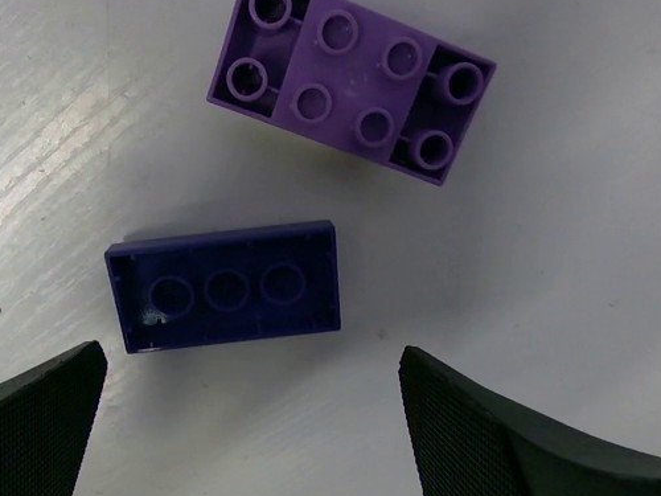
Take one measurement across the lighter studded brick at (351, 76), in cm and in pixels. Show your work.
True size ≈ 6.2 cm
Edges: (227, 31), (469, 120)
Size in pixels = √((469 − 227)² + (120 − 31)²) = 258 px
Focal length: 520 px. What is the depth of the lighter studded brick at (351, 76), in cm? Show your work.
Depth = focal length × true size ÷ size in pixels = 520 × 6.2 ÷ 258 = 12.5 cm
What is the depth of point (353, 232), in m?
0.153
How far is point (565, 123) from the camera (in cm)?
14.3
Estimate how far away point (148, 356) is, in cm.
16.6
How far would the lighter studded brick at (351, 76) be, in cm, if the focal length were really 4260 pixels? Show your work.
Depth = focal length × true size ÷ size in pixels = 4260 × 6.2 ÷ 258 = 102.4 cm
